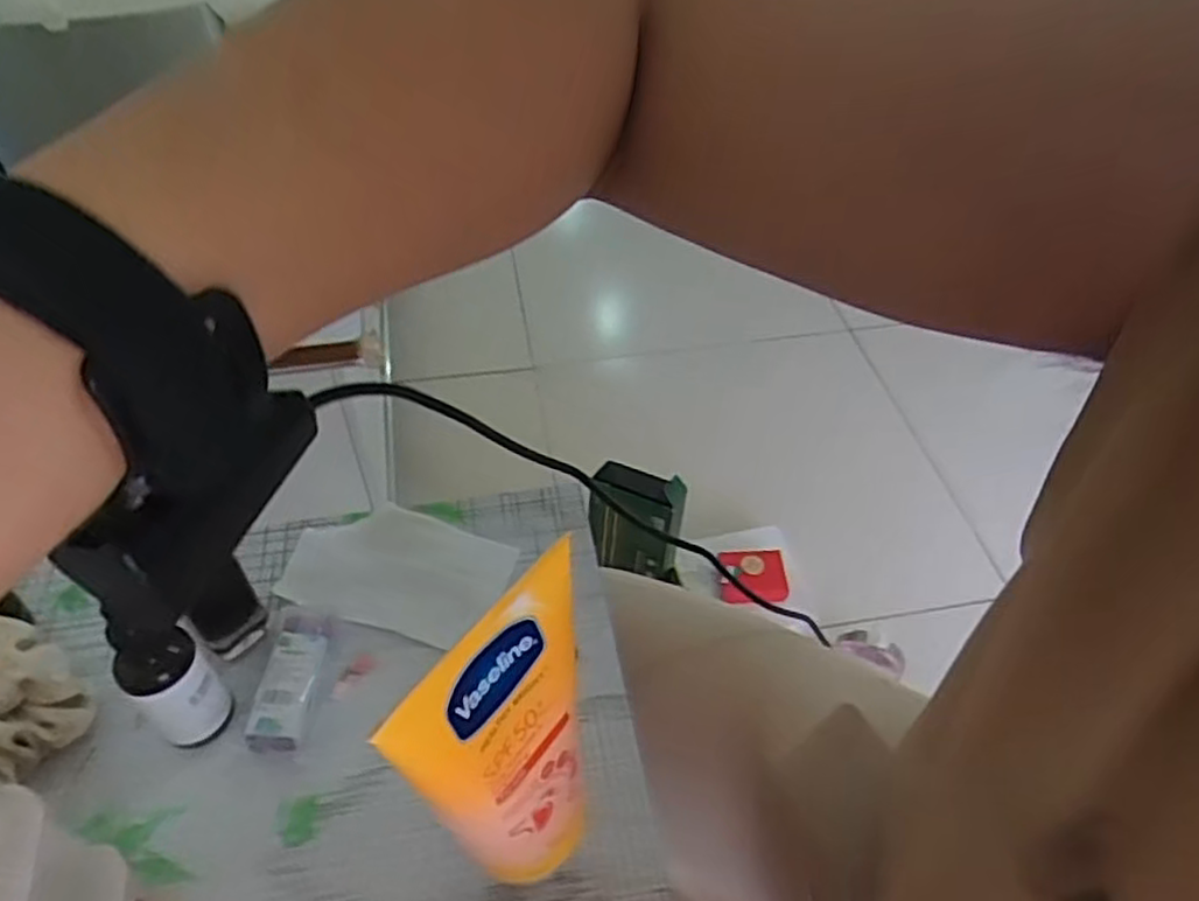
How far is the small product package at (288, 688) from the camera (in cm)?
44.2
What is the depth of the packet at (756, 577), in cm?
112.8
